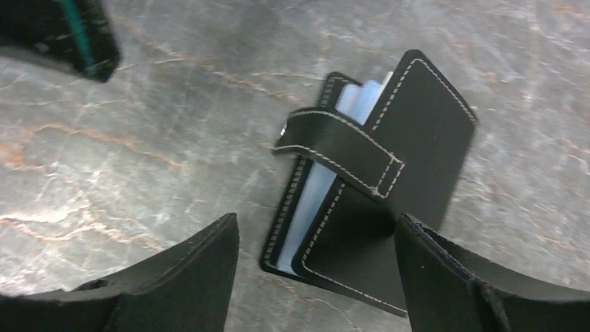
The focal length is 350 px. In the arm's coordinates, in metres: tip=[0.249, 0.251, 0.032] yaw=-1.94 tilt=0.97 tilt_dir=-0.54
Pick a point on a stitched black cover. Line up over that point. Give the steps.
Stitched black cover: pixel (394, 159)
Where the gripper would land: (316, 219)
Error right in the image ≈ 0.034 m
Error up in the image ≈ 0.027 m
Image right, in the arm's axes = (cos(yaw), sin(yaw)) = (cos(-1.94), sin(-1.94)) = (-0.361, -0.933)
Image up, in the arm's axes = (-sin(yaw), cos(yaw)) = (0.933, -0.361)
Move = error right * image right + error up * image up = 0.034 * (-0.361, -0.933) + 0.027 * (0.933, -0.361) = (0.013, -0.041) m
New position = tip + move = (0.249, 0.251) + (0.013, -0.041) = (0.262, 0.210) m
Length of the move = sqrt(0.013^2 + (-0.041)^2) = 0.043 m
Lined up before moving (within 0.02 m)? 0.043 >= 0.02, so no
